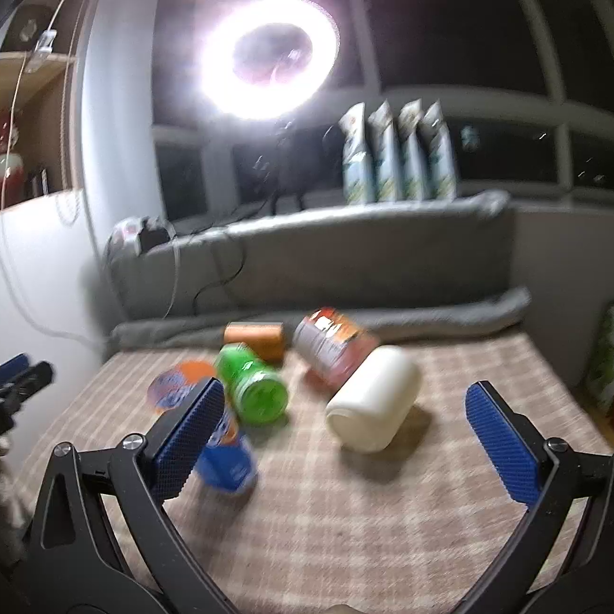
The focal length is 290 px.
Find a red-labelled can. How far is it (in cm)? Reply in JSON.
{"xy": [332, 345], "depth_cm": 32.4}
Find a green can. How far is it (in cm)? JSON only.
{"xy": [254, 390], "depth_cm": 29.0}
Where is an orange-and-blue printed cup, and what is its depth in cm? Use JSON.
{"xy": [228, 454], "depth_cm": 20.5}
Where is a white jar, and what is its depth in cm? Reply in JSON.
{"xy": [374, 406], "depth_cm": 23.7}
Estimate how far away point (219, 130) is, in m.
1.01
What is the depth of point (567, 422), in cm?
22.0
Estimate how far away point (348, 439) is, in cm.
25.8
